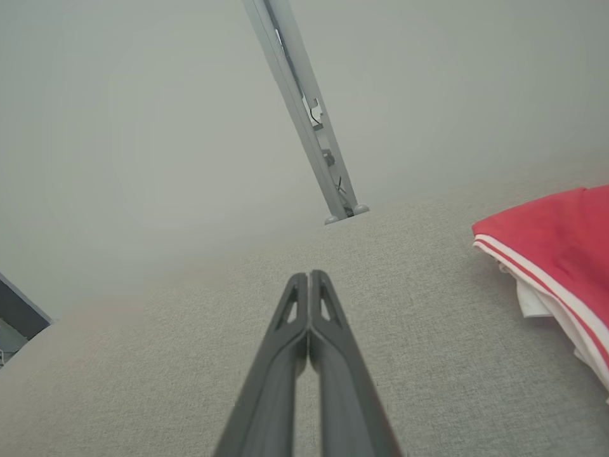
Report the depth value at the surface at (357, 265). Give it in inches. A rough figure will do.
14 inches, roughly.
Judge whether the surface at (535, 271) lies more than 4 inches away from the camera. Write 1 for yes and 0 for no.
1
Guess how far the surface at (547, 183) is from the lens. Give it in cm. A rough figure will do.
About 36 centimetres.
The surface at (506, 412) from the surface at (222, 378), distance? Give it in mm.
Around 228 millimetres.
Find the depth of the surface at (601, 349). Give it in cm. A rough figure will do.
Around 15 centimetres.
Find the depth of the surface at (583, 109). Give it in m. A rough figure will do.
About 0.64 metres.
